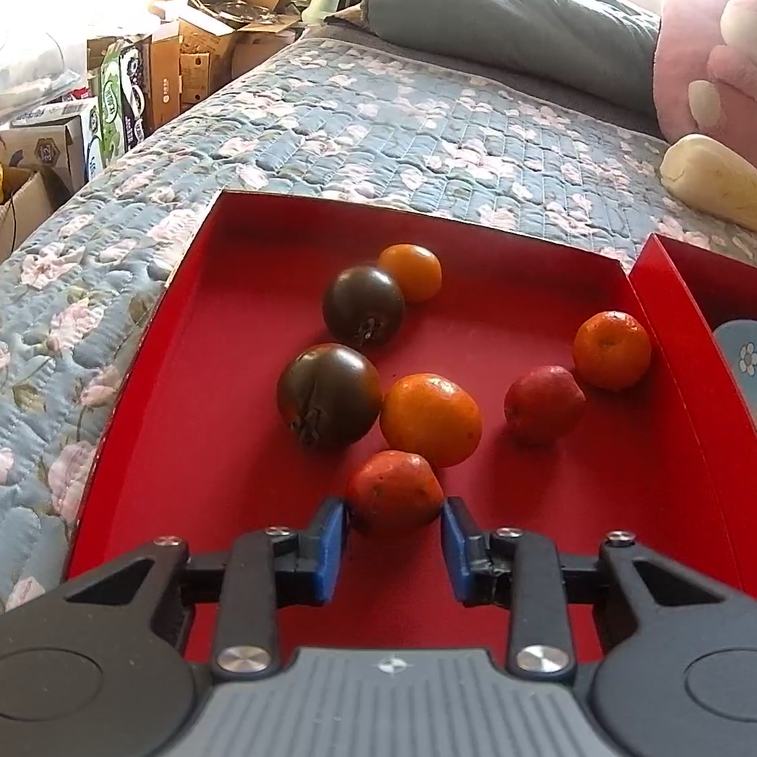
Judging by the image, how wide do you think the small red apple is (m)? Round it. Return JSON. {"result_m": 0.04}
Compare the reddish-orange fruit with the larger red tray: which one is closer to the camera? Return JSON. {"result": "reddish-orange fruit"}
Which has the larger depth value, the small red apple or the bed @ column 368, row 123? Return JSON. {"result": "bed"}
how far is it the small red apple @ column 543, row 405 to the bed
I need it in m. Round it. Return JSON. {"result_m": 0.32}
